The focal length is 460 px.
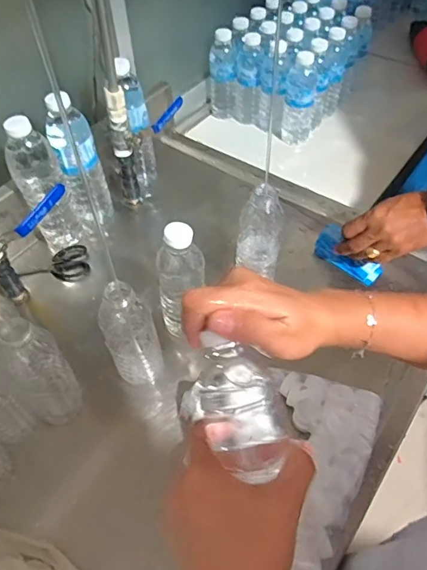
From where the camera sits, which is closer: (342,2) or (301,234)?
(301,234)

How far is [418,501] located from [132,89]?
4.589ft

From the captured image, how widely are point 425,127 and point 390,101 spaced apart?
0.338 ft

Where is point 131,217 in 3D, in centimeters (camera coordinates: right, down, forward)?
(-14.0, -11.5, 79.7)

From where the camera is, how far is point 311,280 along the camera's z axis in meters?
0.693

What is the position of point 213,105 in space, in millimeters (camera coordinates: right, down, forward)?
(0, -384, 1002)

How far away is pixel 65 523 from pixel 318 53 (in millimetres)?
855

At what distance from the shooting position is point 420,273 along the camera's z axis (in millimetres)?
699

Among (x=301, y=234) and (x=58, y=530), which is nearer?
(x=58, y=530)

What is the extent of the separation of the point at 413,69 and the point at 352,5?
21.1 centimetres

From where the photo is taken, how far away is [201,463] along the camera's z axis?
0.294m

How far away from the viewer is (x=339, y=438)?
50.3 cm

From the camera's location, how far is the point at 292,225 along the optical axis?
2.442ft

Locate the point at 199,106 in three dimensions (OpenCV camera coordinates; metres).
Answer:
(-0.030, -0.383, 1.002)

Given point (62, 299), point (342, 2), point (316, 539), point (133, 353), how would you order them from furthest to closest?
1. point (342, 2)
2. point (62, 299)
3. point (133, 353)
4. point (316, 539)

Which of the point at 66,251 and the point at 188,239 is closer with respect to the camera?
the point at 188,239

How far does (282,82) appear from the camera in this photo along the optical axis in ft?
2.913

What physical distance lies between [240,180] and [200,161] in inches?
3.40

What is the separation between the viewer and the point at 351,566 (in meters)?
0.464

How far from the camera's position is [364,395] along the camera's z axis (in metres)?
0.542

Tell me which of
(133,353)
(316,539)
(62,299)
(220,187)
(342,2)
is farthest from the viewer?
(342,2)

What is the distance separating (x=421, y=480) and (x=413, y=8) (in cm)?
135.9

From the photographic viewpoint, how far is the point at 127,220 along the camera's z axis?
0.791 metres
